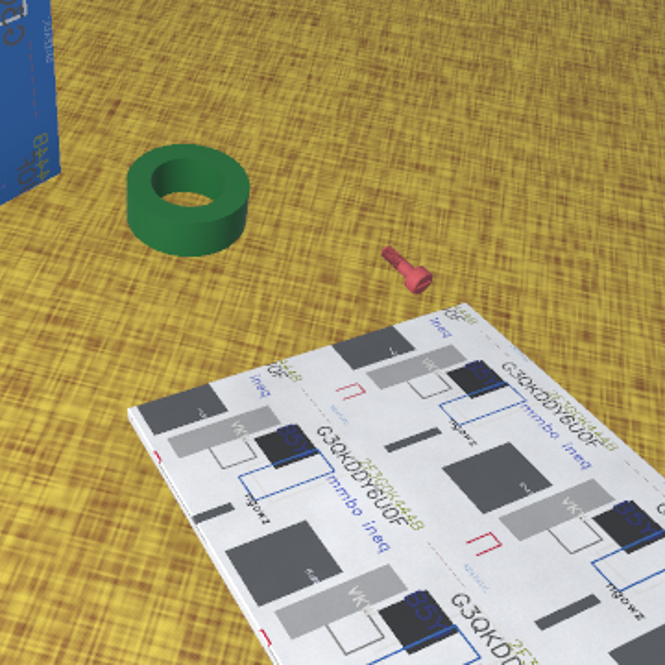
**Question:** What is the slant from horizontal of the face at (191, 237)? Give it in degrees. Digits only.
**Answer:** 90

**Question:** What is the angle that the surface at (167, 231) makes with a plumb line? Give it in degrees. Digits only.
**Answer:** 0

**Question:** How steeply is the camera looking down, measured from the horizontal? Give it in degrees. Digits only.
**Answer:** 47

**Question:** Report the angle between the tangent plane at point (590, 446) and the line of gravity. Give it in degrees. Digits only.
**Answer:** 79

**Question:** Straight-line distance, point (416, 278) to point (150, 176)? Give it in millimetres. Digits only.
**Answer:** 120

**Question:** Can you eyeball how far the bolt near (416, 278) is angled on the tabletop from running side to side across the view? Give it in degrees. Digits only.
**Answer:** 51

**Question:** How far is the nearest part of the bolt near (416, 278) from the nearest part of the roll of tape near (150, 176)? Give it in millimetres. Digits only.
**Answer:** 60

